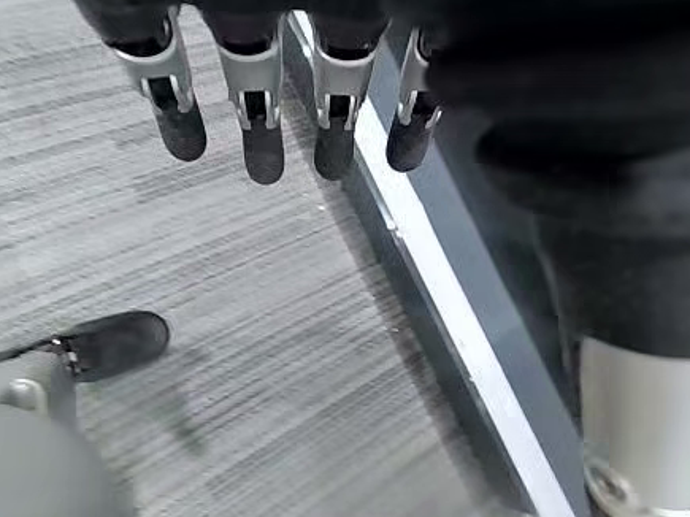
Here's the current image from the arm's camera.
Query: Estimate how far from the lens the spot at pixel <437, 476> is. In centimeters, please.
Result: 63.9 cm
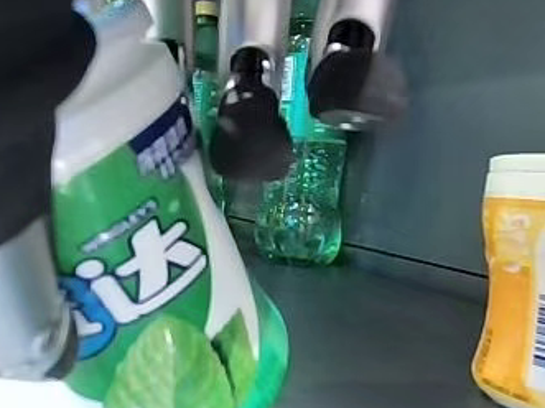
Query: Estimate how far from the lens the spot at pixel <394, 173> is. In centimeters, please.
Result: 44.7 cm
